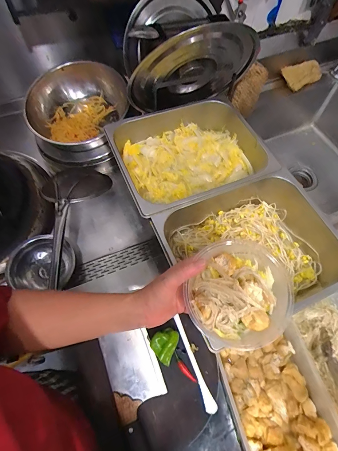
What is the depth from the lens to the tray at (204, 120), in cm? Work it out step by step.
Edges: (122, 175), (251, 127)
Physical size across the view ≈ 31.8 cm
Size in the image = √((251 - 122)² + (175 - 127)²) = 138 px
Focal length ≈ 270 px
Depth = focal length · physical size / size in the image = 270 · 31.8 / 138 = 62.2 cm
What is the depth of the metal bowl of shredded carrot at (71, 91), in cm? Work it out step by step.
Edges: (24, 110), (128, 110)
Physical size across the view ≈ 28.4 cm
Size in the image = 128 - 24 = 104 px
Depth = focal length · physical size / size in the image = 270 · 28.4 / 104 = 73.7 cm
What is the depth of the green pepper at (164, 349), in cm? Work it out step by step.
Edges: (175, 330), (161, 363)
Physical size across the view ≈ 6.4 cm
Size in the image = √((175 - 161)² + (363 - 330)²) = 36 px
Depth = focal length · physical size / size in the image = 270 · 6.4 / 36 = 48.0 cm
